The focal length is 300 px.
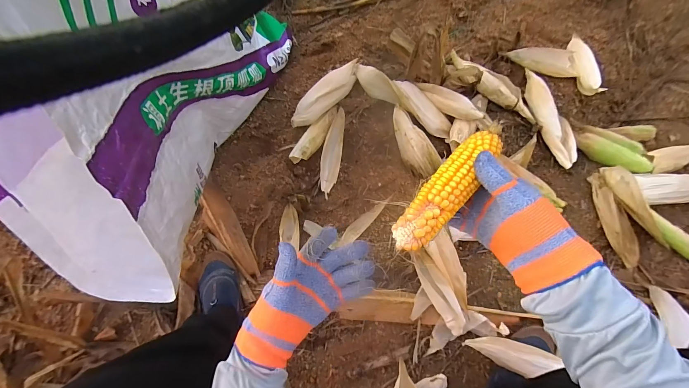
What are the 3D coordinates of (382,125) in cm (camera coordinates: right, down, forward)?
(10.5, -18.9, 83.7)

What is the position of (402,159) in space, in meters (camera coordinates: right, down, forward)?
(0.153, -0.093, 0.807)

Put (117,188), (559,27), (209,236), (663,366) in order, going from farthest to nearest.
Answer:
(559,27) → (209,236) → (117,188) → (663,366)

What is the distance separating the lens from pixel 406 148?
0.811 meters

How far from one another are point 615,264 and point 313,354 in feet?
2.324

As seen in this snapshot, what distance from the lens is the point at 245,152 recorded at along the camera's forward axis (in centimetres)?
81.5

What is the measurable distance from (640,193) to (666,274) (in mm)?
181

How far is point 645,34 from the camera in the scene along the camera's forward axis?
0.900 metres

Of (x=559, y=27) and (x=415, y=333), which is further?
(x=559, y=27)

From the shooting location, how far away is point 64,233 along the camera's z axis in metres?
0.422

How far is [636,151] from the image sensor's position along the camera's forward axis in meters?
0.749

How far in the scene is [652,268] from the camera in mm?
669

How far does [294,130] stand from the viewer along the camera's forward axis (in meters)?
0.841

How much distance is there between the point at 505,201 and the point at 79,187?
57.6 centimetres

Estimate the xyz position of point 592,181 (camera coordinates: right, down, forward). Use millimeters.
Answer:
(605, -30, 739)

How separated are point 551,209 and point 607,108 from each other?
0.854 meters

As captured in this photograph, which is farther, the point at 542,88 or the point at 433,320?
the point at 542,88

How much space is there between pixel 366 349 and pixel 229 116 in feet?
2.093

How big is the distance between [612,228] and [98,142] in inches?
38.01

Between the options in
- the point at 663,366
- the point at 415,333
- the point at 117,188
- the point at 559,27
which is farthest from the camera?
the point at 559,27

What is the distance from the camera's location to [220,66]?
63.0 cm

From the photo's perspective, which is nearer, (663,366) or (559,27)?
(663,366)

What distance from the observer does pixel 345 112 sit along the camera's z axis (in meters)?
0.817
